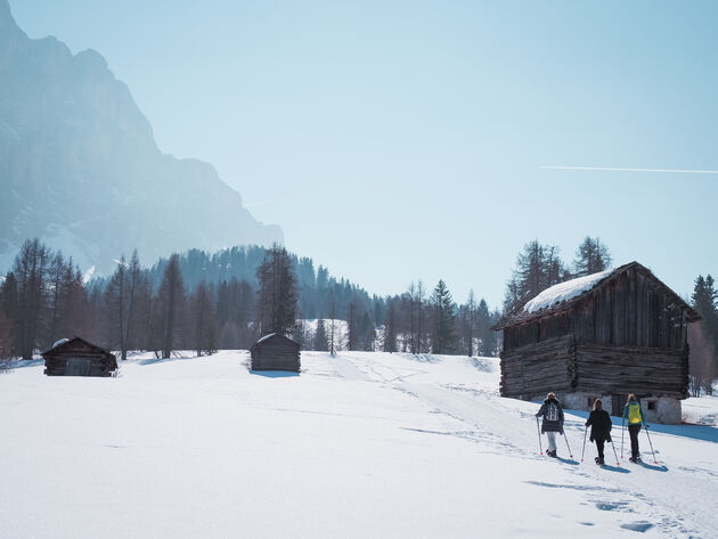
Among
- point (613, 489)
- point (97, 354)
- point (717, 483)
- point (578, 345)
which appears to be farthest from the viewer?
point (97, 354)

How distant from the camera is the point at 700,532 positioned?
777 centimetres

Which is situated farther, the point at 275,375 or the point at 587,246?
the point at 587,246

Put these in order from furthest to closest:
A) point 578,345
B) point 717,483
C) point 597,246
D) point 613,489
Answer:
point 597,246
point 578,345
point 717,483
point 613,489

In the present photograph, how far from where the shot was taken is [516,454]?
46.3ft

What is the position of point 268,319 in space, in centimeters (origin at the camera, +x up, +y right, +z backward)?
(-662, -1197, -7088)

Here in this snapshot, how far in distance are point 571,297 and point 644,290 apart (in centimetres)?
486

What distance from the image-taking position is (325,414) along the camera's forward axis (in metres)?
18.0

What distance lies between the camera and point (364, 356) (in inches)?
2761

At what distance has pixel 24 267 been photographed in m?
66.6

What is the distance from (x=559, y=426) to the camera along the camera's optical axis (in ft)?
49.9

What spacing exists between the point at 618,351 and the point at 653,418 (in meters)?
4.77

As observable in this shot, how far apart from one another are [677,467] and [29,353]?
64818 millimetres

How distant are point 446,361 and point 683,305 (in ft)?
132

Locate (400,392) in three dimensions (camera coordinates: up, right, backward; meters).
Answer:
(-7.00, 2.37, -30.53)

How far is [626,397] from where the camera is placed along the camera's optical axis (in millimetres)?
29266

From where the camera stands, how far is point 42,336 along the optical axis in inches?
2571

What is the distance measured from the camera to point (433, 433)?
628 inches

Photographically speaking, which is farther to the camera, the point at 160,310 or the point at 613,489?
the point at 160,310

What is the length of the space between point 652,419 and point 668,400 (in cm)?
141

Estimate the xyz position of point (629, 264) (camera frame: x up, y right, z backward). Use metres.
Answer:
(0.25, 14.79, -29.31)

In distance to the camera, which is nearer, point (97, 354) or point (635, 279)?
point (635, 279)

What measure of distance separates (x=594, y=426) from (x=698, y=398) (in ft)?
146
